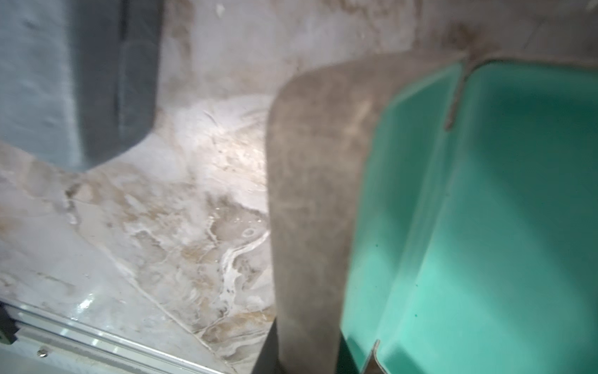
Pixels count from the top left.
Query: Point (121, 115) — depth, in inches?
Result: Depth: 3.4 in.
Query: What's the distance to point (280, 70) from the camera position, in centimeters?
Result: I'd say 8.7 cm.
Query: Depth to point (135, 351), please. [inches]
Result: About 9.2 in.
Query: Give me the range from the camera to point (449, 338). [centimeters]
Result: I'd estimate 10.9 cm.
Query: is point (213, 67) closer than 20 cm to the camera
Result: Yes.
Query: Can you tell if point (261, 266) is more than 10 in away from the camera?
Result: No.
